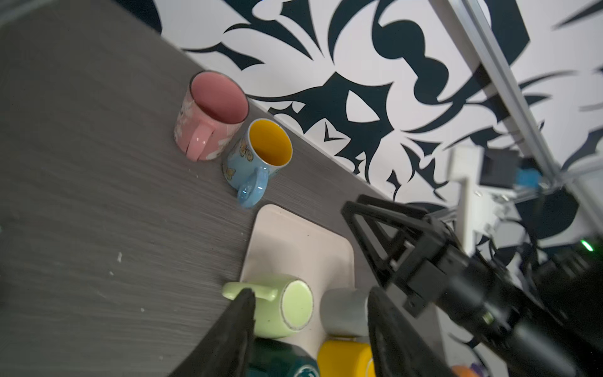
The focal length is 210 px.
Determine whether the pink mug at (198, 128) lies to the left or right of the gripper fingers in image coordinates. -> left
Quick check: does the light green mug at (283, 293) need to move right to match the stationary gripper's horizontal position? Yes or no? -> yes
Would the fingertips overshoot the light green mug at (283, 293) if the gripper advanced 8 centimetres? Yes or no? -> no
On screen, is the light green mug at (283, 293) positioned down or up compared with the pink mug at (198, 128)? -> down
